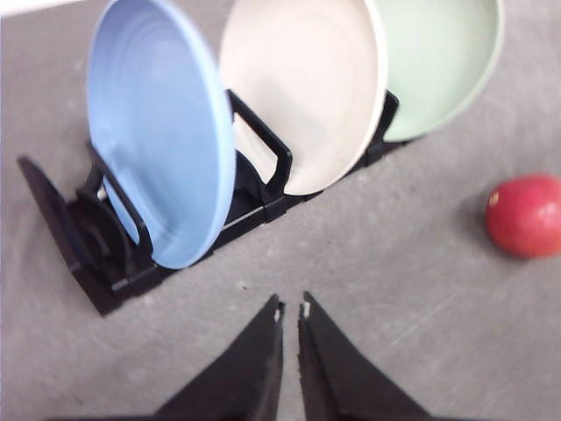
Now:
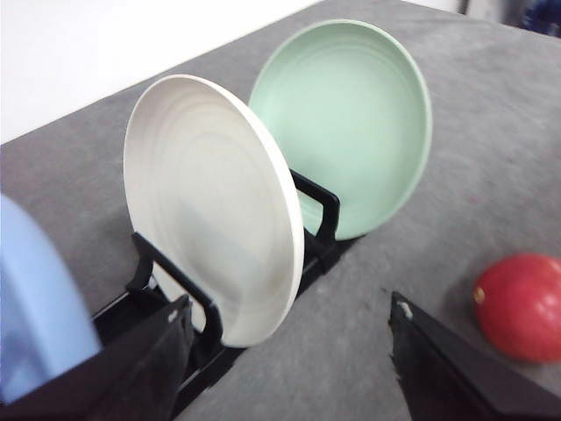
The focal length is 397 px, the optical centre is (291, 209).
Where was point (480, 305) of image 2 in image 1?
[492, 207]
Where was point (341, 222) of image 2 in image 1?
[393, 125]
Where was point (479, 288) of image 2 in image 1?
[494, 195]
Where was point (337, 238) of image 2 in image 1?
[385, 138]
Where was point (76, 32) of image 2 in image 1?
out of view
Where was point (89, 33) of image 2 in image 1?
out of view
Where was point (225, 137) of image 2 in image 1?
[327, 18]
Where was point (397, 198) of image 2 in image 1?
[448, 111]
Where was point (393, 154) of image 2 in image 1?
[453, 74]
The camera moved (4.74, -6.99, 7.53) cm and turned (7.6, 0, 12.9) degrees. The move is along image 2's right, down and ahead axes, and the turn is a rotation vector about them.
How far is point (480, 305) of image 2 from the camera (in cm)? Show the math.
Match in image 1: (492, 207)
Lens distortion: small
Without the rotation = (492, 207) rotated by (-7.6, 0, -12.9) degrees = (492, 214)
Shift in y = 214 - 305 = -91 px
Pixels from centre = 214 - 209 = 5 px
Depth = (focal length × move down - pixels from centre × move ahead) / shift = (397 × (-6.99) - 5 × 7.53) / (-91) = (-2775.03 - 37.65) / (-91) = -2812.68 / (-91) = 30.9 cm
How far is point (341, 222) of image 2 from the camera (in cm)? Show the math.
Match in image 1: (393, 125)
Lens distortion: small
Without the rotation = (393, 125) rotated by (-7.6, 0, -12.9) degrees = (376, 158)
Shift in y = 158 - 222 = -64 px
Pixels from centre = 158 - 209 = -51 px
Depth = (focal length × move down - pixels from centre × move ahead) / shift = (397 × (-6.99) - (-51) × 7.53) / (-64) = (-2775.03 - (-384.03)) / (-64) = -2391 / (-64) = 37.4 cm
